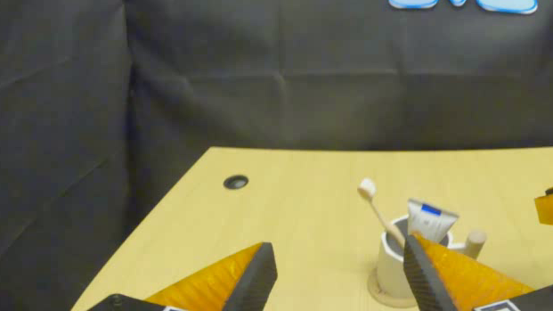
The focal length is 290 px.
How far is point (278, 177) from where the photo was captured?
0.64m

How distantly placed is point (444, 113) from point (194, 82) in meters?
0.71

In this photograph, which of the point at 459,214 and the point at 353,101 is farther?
the point at 353,101

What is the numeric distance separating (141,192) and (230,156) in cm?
55.3

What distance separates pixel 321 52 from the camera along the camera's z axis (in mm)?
655

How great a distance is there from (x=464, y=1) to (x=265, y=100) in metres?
0.59

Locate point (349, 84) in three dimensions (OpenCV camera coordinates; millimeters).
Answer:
(179, -201, 669)

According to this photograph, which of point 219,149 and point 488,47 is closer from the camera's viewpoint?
point 488,47

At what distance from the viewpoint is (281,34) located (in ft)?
2.19

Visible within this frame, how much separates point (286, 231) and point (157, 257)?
9.58 inches

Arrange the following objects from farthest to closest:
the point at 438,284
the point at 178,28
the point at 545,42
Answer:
1. the point at 178,28
2. the point at 545,42
3. the point at 438,284

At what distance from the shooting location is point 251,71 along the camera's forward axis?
73.9 cm

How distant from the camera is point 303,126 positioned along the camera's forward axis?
761mm

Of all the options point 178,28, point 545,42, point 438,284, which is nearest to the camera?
point 438,284

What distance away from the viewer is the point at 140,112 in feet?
3.08

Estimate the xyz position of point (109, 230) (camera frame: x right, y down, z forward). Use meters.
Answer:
(-0.644, 0.332, 0.917)

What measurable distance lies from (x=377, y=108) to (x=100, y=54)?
89.1 cm

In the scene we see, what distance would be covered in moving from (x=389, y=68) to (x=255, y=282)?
0.65m

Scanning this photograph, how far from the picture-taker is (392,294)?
1.049 ft

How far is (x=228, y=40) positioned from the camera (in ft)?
2.35

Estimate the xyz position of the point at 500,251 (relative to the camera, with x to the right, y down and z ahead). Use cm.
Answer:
(35.1, 19.8, 33.6)

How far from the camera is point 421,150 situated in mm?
683
